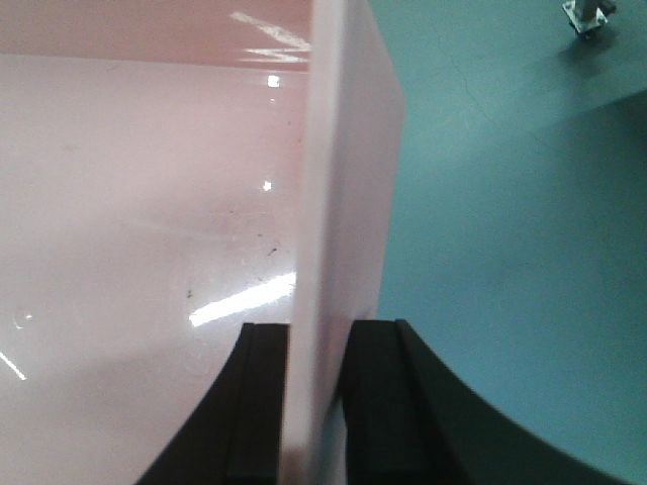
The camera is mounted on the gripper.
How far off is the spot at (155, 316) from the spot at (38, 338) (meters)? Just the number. 0.056
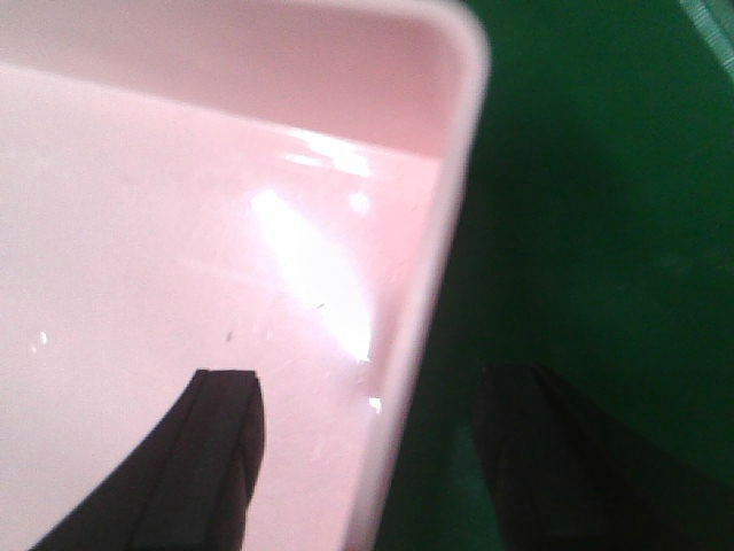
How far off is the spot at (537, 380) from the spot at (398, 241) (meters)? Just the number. 0.111
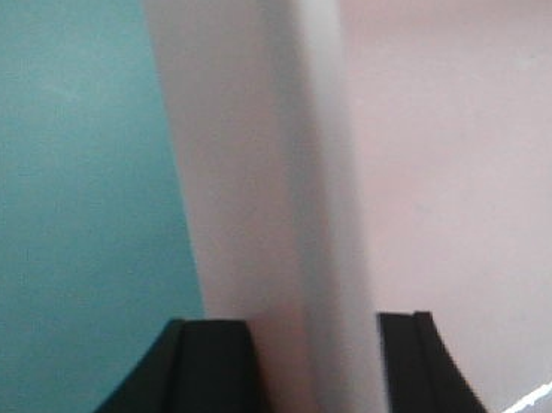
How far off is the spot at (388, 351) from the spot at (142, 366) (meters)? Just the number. 0.031
